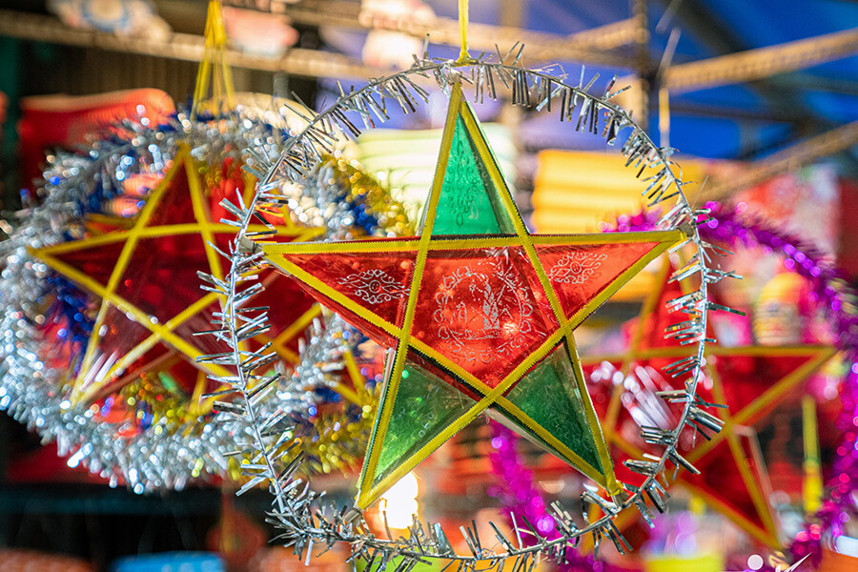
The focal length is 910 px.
How much is the distance from the circular tinsel ring at (295, 167) to the star-shaped lantern at (475, 316)?

roughly 0.192 m

How much is the distance from the yellow wooden strip at (404, 334) to the point at (638, 153)?

roughly 0.250 m

How much is the distance from the point at (277, 254) to the point at (462, 411)?

roughly 0.202 m

Depth of the yellow wooden strip at (404, 334) from the viewer?

roughly 0.736 m

What's the z-distance of the circular tinsel ring at (295, 167) from the camera?

roughly 0.721 m

Is the star-shaped lantern at (475, 316) less than 2 m from the camera? Write 1 for yes and 0 for no.

1

Give me the range from the camera to the point at (277, 254).

roughly 0.702 m

Is it the case that the point at (638, 153) is closer to the camera than the point at (311, 436)? Write 1 for yes and 0 for no.

1

